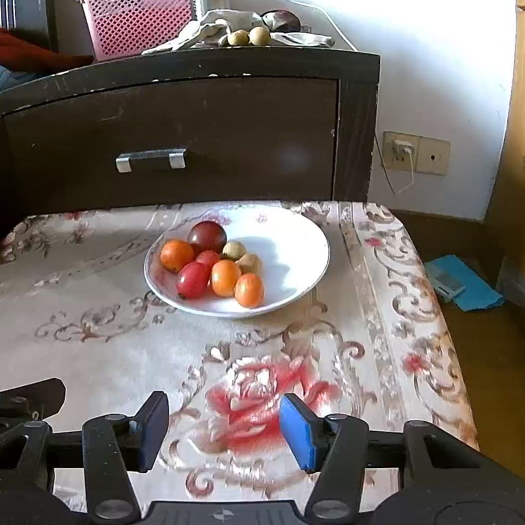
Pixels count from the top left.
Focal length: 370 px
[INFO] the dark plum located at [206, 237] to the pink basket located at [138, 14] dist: 45.9 cm
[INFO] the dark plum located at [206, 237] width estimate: 4.1 cm
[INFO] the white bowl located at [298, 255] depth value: 37.5 cm
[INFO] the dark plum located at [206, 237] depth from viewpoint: 37.4 cm
